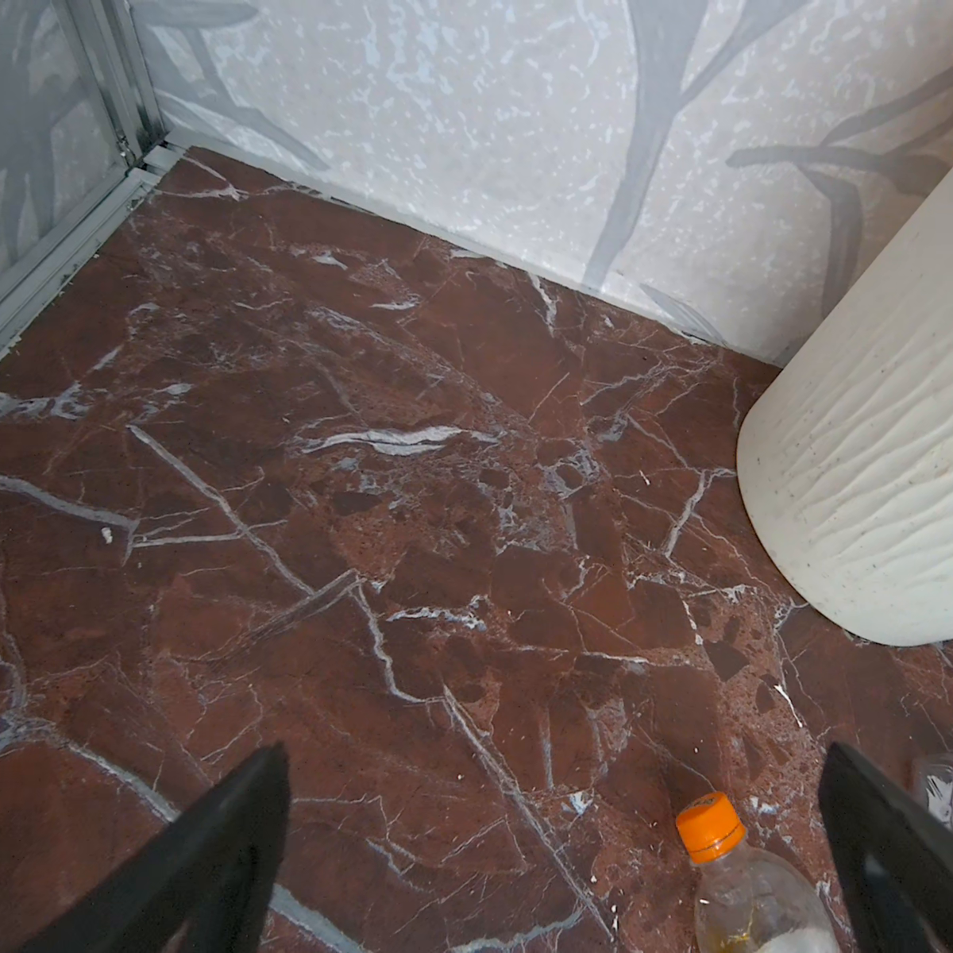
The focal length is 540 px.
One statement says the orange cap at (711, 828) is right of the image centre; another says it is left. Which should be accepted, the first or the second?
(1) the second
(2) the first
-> (2) the first
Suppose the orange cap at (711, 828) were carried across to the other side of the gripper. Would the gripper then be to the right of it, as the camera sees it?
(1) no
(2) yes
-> (2) yes
